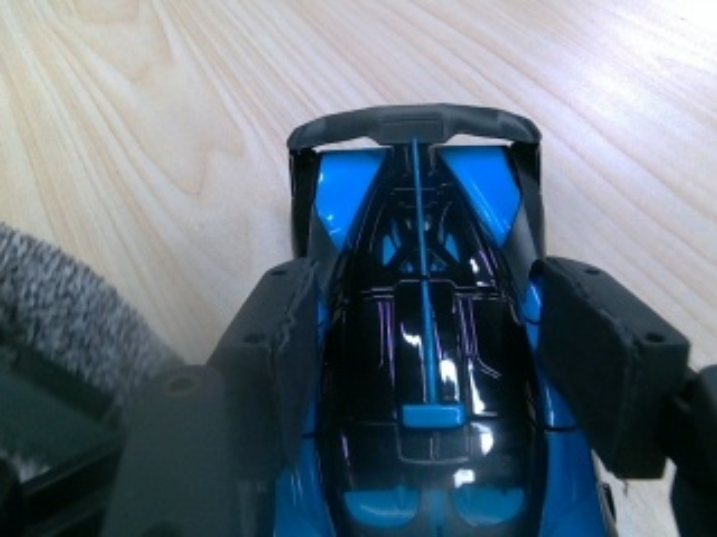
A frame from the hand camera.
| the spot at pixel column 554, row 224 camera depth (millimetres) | 149 |
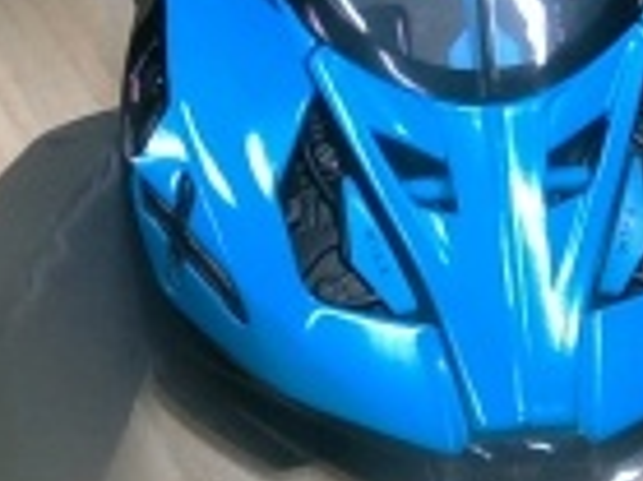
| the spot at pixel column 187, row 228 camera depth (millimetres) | 80 |
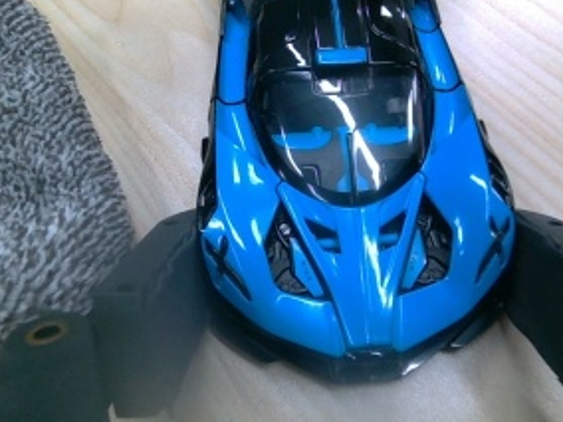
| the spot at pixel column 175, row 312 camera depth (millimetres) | 74 |
